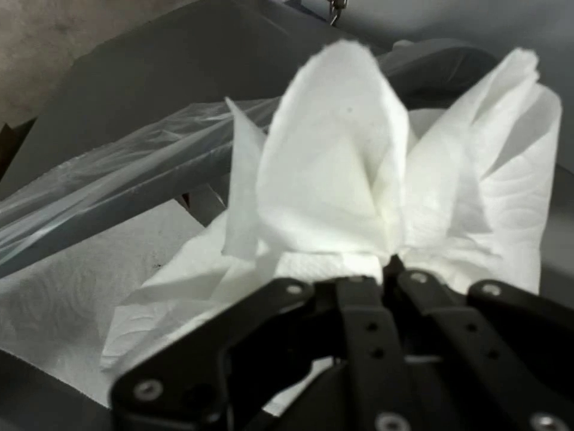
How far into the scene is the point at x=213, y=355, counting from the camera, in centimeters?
~9.3 cm
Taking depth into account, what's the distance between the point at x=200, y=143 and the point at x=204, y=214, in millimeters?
~171 mm
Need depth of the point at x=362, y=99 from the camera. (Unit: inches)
~5.5 in
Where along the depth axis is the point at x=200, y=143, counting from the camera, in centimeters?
~20.6 cm
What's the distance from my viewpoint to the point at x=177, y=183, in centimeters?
~20.9 cm
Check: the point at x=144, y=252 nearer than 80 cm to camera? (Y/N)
Y
